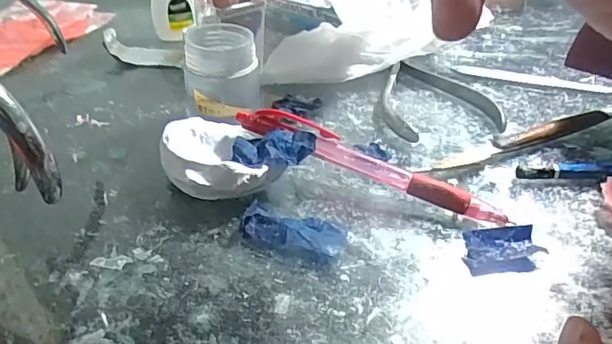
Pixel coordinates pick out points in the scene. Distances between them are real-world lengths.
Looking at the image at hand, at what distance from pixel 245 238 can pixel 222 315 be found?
1.55 inches

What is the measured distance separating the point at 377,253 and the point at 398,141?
0.086m

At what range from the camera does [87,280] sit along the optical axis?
0.205m

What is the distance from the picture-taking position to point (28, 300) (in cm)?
19.6

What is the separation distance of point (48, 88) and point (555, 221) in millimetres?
300

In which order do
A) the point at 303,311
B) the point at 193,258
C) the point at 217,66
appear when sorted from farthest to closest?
1. the point at 217,66
2. the point at 193,258
3. the point at 303,311

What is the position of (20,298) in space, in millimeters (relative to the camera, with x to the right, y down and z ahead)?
(-109, 48, 197)

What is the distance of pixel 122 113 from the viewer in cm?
30.3

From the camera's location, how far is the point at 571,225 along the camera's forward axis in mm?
236

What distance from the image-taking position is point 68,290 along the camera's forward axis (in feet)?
0.658

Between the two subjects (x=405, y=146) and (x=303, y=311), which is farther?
(x=405, y=146)

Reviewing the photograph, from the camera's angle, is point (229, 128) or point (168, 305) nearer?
point (168, 305)

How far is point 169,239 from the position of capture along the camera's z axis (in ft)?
0.733

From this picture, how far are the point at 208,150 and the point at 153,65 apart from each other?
0.410 ft

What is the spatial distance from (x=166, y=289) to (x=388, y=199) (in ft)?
0.361

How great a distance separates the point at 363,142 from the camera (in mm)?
285

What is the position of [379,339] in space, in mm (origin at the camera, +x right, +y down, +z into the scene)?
(27, 60, 186)

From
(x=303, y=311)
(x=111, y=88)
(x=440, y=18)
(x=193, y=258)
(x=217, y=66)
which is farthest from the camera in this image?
(x=111, y=88)

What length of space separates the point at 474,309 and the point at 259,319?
8.2cm

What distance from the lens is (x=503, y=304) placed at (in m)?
0.200

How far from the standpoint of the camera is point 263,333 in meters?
0.187

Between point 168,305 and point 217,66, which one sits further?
point 217,66

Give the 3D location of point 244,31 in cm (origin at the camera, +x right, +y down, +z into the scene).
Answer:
(-3.4, -7.7, 28.4)
